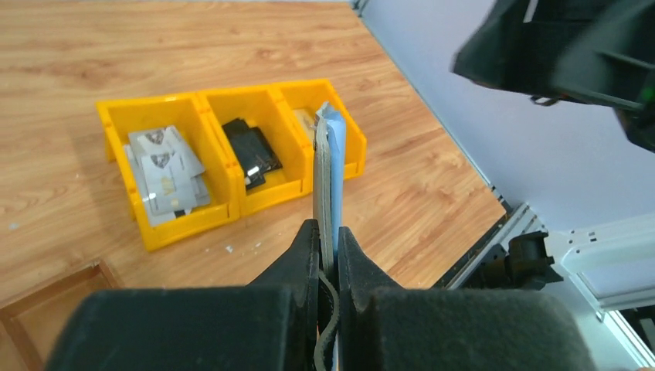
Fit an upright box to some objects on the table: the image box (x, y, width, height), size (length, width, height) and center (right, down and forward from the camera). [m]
1. yellow plastic bin: [97, 94, 146, 157]; [0.179, 0.124, 0.080]; [-0.202, -0.019, 0.433] m

